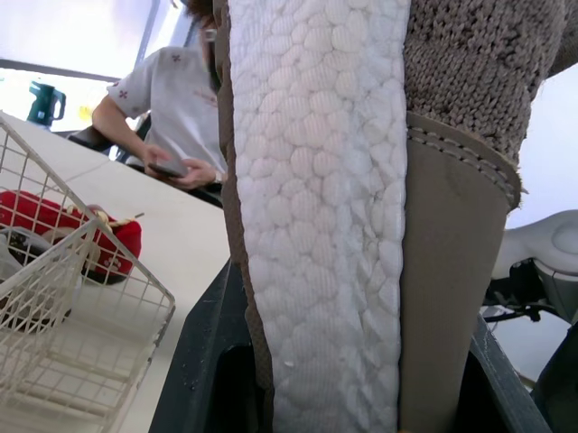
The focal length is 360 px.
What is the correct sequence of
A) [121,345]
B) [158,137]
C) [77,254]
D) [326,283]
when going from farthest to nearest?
[158,137] → [121,345] → [77,254] → [326,283]

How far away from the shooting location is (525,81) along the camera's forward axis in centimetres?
6.0

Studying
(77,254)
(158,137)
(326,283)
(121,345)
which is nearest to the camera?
(326,283)

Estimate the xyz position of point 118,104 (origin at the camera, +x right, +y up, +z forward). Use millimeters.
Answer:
(-460, 296, 947)

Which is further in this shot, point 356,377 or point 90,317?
point 90,317

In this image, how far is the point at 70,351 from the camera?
0.293 metres

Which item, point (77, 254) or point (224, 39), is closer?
point (224, 39)

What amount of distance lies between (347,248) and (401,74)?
0.030 meters

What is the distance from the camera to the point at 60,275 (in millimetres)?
224

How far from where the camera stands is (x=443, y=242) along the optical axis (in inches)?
2.26

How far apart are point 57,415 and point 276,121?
0.957 ft

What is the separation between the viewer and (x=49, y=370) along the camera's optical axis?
0.270 meters

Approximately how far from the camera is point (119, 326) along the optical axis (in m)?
0.337

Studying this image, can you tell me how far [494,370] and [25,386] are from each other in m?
0.311

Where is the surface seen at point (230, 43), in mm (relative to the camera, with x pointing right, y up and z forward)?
(-10, 30, 62)

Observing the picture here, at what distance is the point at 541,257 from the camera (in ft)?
0.882

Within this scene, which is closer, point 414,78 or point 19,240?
point 414,78

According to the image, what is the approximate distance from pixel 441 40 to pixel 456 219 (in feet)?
0.100

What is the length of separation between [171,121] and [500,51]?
3.176 feet

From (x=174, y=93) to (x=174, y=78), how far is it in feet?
0.127

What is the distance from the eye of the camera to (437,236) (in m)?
0.057

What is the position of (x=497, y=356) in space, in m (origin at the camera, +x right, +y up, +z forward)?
(0.036, -0.025, 0.062)

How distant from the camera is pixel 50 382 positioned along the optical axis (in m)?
0.262
